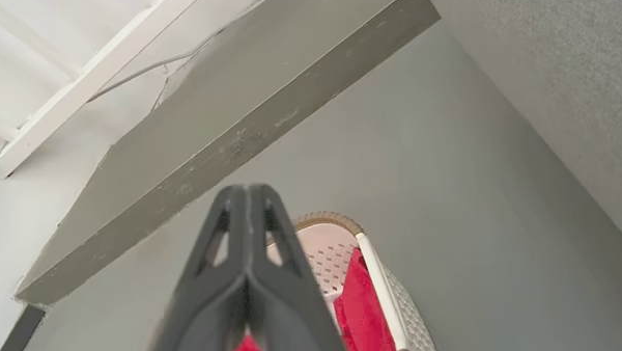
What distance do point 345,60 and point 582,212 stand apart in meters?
0.388

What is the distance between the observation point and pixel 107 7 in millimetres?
985

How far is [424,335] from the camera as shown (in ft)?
1.540

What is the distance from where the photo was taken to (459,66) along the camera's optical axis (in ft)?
2.228

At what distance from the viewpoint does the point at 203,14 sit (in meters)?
1.015

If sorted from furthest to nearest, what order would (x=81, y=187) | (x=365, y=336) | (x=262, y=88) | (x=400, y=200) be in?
(x=81, y=187), (x=262, y=88), (x=400, y=200), (x=365, y=336)

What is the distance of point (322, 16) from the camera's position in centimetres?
81.7

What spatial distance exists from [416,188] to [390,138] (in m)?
0.092

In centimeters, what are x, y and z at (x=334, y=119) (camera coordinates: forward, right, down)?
(76.8, 3.5, -8.3)

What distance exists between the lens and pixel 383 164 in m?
0.670

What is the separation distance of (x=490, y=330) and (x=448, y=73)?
0.336m

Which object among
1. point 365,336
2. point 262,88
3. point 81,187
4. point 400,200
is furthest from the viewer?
point 81,187

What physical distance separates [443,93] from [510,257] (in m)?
0.238

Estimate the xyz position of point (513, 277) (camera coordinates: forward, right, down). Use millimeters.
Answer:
(506, 186, 94)

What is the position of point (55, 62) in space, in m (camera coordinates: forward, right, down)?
(0.792, -0.425, -0.189)

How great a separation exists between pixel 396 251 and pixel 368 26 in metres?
0.333

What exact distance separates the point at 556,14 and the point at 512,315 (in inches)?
11.91

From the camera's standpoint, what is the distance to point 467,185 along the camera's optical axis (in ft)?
1.921

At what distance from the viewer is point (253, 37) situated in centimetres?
92.5

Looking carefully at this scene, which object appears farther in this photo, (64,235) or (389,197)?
(64,235)

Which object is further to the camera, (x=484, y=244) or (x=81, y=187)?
(x=81, y=187)

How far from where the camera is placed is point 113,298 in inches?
34.56

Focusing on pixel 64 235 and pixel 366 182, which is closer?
pixel 366 182
